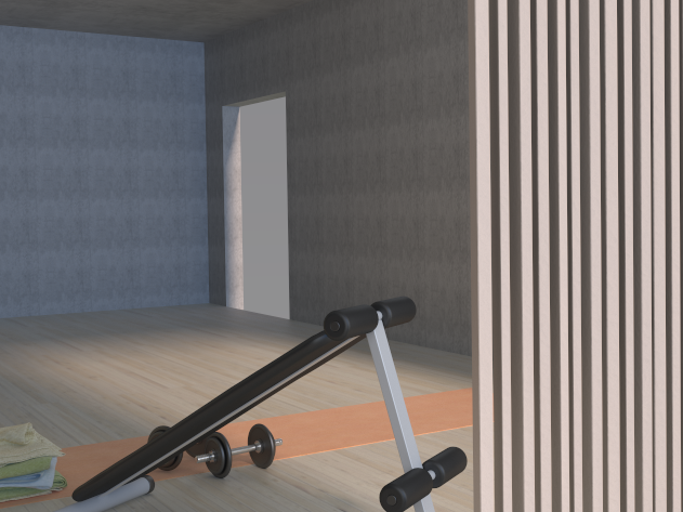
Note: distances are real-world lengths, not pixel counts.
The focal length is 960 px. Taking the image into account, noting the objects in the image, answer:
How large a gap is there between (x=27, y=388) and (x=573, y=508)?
4967 millimetres

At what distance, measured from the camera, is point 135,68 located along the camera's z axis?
9885mm

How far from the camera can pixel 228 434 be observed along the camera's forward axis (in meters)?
4.39

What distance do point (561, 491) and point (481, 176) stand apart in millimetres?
409

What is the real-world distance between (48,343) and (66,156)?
268 centimetres

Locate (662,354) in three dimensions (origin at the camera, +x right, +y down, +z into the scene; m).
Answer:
(0.43, 0.13, 1.27)

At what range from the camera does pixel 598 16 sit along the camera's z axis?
1.18 m

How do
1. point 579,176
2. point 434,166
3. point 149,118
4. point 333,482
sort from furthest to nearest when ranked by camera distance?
point 149,118, point 434,166, point 333,482, point 579,176

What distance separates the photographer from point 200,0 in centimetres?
814

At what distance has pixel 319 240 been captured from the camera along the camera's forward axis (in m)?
8.19

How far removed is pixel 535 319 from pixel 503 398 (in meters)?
0.11

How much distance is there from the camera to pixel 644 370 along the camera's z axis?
1.25 m

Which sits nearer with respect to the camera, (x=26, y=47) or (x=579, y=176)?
(x=579, y=176)

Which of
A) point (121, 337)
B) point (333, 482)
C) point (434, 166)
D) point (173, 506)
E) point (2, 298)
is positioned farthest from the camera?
point (2, 298)

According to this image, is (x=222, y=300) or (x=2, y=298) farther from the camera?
(x=222, y=300)

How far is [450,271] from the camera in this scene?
6581 mm

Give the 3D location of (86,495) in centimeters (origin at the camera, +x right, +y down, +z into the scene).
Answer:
(-81, 76, 312)

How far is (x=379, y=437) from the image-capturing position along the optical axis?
167 inches

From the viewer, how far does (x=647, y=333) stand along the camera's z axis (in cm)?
125

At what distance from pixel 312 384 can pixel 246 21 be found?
4624 millimetres

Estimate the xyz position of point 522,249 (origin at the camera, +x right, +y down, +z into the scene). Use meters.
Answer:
(0.22, -0.01, 1.14)

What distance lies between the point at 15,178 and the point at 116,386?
14.4 feet

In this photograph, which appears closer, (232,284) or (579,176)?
(579,176)
